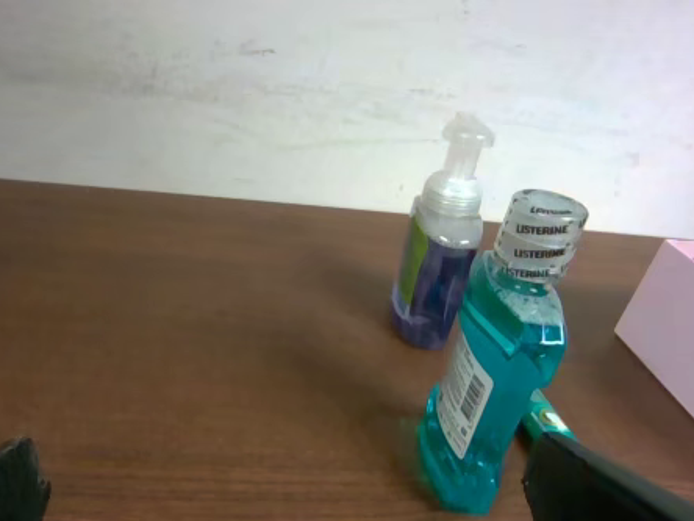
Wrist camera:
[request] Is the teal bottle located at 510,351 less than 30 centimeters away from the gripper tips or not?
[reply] yes
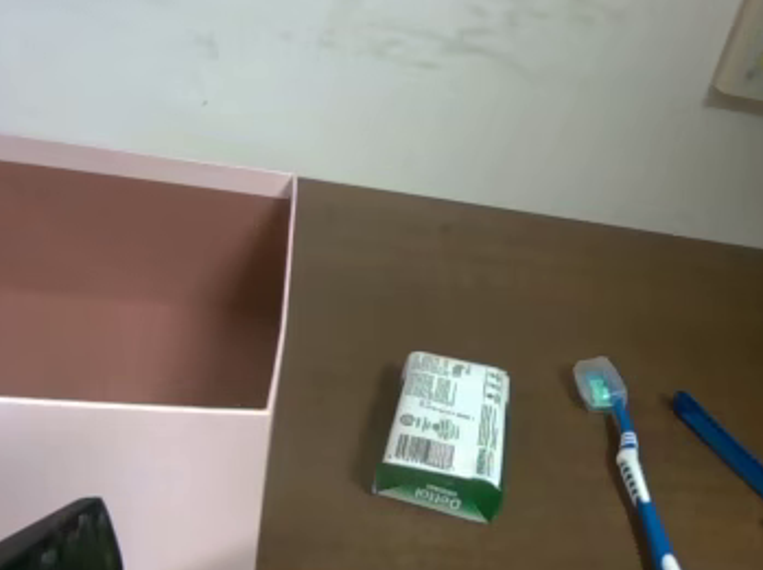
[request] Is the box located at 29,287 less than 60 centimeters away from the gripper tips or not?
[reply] yes
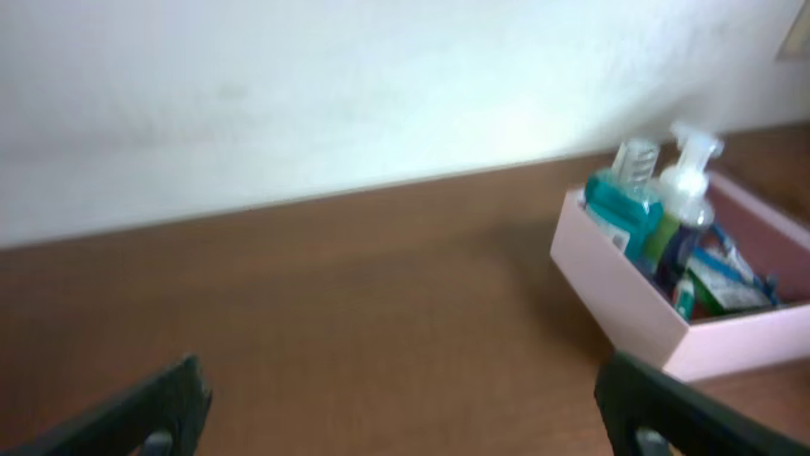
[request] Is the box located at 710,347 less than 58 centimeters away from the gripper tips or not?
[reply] yes
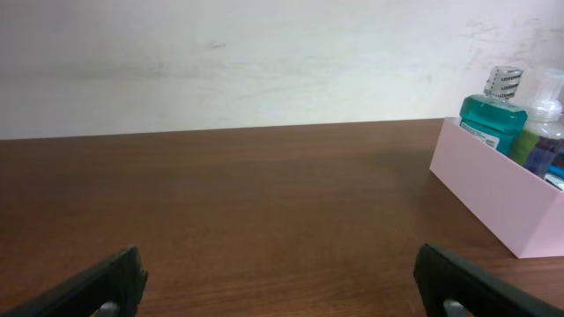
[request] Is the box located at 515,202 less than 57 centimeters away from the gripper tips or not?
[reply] yes
